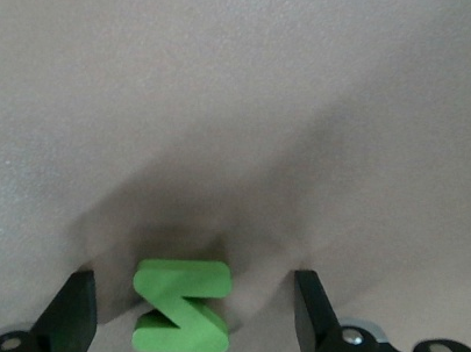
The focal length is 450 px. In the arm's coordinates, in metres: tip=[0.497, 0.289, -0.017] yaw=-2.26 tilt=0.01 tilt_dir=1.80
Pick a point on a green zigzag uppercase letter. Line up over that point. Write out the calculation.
Green zigzag uppercase letter: pixel (183, 308)
Spot straight below the gripper: (193, 288)
Offset right in the image ~ -0.003 m
Offset up in the image ~ 0.003 m
Image right, in the arm's axes = (cos(yaw), sin(yaw)) = (cos(-2.26), sin(-2.26)) = (-0.636, -0.772)
Image up, in the arm's axes = (-sin(yaw), cos(yaw)) = (0.772, -0.636)
Move = offset right * image right + offset up * image up = -0.003 * (-0.636, -0.772) + 0.003 * (0.772, -0.636) = (0.004, 0.000) m
Goal = tip + move = (0.497, 0.289) + (0.004, 0.000) = (0.501, 0.289) m
Length of the move = sqrt(0.004**2 + 0.000**2) = 0.004 m
Lined up to begin with (within 0.02 m)? 0.004 < 0.02, so yes
